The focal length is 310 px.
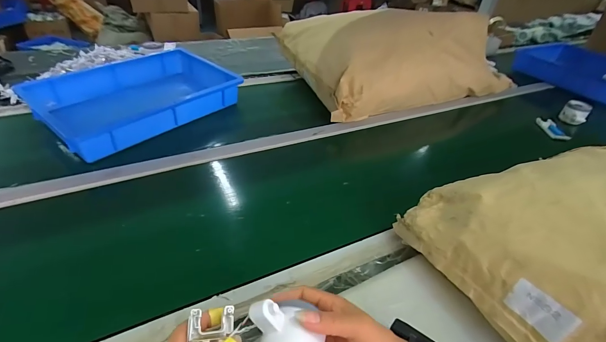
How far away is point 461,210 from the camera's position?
42.1 centimetres

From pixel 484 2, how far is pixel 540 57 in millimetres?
314

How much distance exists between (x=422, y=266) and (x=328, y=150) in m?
0.380

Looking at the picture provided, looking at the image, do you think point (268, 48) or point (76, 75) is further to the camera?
point (268, 48)

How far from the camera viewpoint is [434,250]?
0.425 metres

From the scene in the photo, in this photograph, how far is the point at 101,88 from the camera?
0.783 metres

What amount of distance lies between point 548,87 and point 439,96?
1.802 feet

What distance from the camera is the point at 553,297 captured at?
32.0cm

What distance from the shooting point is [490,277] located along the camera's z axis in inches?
14.40

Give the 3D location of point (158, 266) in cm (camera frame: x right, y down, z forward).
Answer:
(-36.0, 23.9, 75.1)

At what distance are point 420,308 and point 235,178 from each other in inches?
22.48

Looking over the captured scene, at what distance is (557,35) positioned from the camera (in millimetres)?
1796

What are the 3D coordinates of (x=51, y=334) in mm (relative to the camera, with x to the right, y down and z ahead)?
(-494, 321, 583)

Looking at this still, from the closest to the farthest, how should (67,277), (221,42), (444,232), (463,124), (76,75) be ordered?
1. (444,232)
2. (67,277)
3. (76,75)
4. (463,124)
5. (221,42)

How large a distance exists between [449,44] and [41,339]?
1.132 metres

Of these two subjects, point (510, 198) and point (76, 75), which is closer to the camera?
point (510, 198)

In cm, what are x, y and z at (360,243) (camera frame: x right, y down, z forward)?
(9.2, 11.6, 49.2)

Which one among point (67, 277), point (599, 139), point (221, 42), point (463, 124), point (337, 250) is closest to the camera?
point (337, 250)

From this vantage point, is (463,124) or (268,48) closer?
(463,124)

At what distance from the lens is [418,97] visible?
861mm

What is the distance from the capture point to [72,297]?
2.056 feet

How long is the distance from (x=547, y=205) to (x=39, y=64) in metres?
1.342

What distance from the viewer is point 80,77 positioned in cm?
75.2
